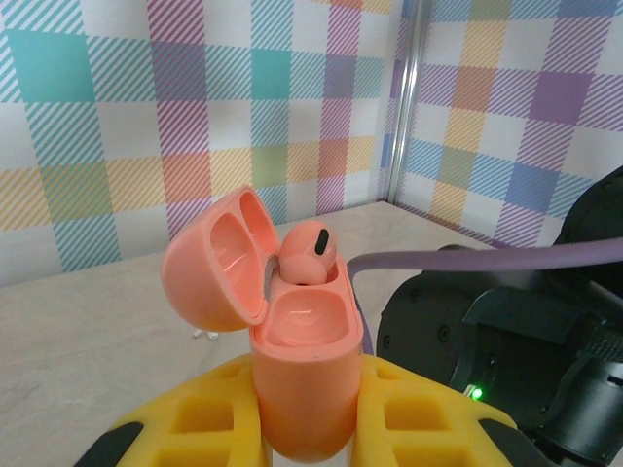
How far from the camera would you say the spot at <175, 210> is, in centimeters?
69.4 cm
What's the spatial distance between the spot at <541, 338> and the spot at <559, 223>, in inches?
28.9 in
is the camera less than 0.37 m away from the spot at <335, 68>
no
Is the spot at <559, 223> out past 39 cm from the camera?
yes
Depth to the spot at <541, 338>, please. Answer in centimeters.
14.5 cm
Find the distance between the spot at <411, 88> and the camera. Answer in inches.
36.5 in
